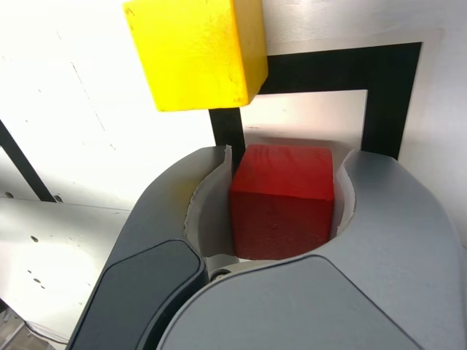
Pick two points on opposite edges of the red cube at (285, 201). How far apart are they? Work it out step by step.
Real size ≈ 4.0 cm
Edges: (230, 201), (333, 201)
Size in pixels = 333 − 230 = 103 px
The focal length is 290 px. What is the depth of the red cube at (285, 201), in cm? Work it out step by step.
Depth = focal length × real size / size in pixels = 290 × 4.0 / 103 = 11.3 cm
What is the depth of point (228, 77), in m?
0.101
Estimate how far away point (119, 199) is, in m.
0.229
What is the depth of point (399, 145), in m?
0.139
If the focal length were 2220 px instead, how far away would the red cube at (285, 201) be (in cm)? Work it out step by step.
Depth = focal length × real size / size in pixels = 2220 × 4.0 / 103 = 86.2 cm
